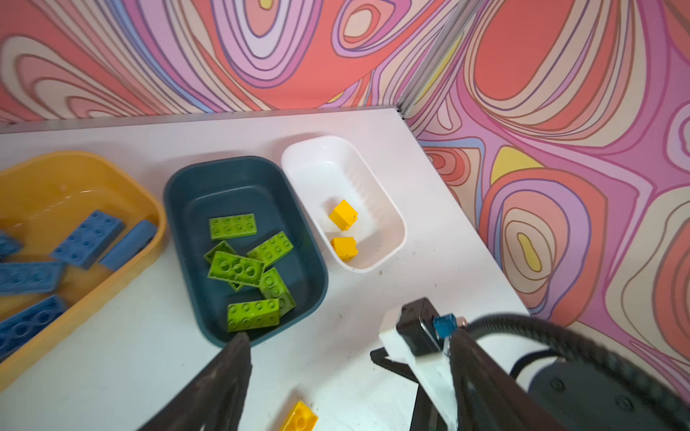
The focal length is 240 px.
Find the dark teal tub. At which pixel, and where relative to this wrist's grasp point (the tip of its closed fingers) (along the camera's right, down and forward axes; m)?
(239, 179), offset (-0.180, -0.102, 0.311)

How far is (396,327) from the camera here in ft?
0.646

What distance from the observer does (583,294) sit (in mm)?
521

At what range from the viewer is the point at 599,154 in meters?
0.448

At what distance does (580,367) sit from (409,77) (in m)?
0.717

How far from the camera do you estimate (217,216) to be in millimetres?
384

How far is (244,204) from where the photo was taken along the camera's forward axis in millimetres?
410

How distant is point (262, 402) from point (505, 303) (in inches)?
20.44

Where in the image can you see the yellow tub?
(56,187)

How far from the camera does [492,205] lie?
2.081 feet

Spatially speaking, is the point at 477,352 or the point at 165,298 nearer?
the point at 477,352

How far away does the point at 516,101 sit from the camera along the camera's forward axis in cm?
53.6

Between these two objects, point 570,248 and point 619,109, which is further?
point 570,248

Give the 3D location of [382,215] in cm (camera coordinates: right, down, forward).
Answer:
(7.2, 0.7, 48.2)

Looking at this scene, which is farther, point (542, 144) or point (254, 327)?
point (542, 144)

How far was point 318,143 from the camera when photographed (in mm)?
469

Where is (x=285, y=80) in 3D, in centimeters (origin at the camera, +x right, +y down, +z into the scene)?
(-13.4, -26.4, 52.1)

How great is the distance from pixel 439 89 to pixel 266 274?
0.644 metres

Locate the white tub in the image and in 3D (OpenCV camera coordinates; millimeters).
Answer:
(328, 164), at (-40, -94, 518)

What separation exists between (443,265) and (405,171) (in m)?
0.233
